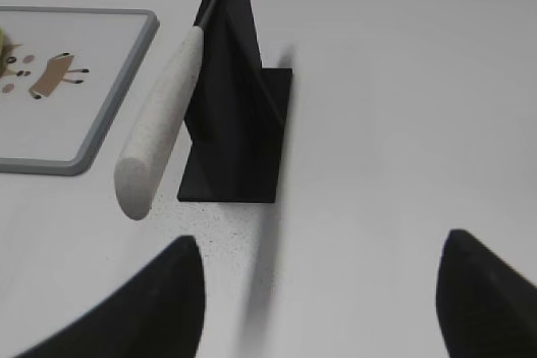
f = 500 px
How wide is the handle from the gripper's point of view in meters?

0.021

